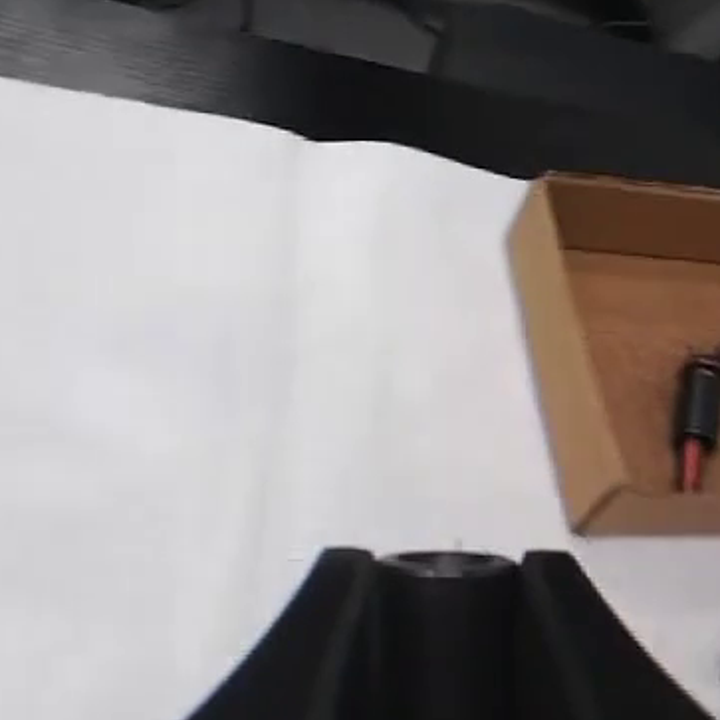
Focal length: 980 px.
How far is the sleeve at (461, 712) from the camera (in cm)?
10.6
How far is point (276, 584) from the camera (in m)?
0.317
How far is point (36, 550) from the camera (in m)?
0.300
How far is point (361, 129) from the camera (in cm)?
46.9
